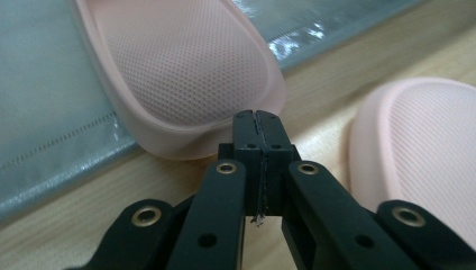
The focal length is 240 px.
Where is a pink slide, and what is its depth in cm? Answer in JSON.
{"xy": [180, 73], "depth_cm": 12.1}
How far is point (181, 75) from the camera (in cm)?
12.1
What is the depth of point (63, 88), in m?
0.15
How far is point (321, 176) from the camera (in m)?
0.07
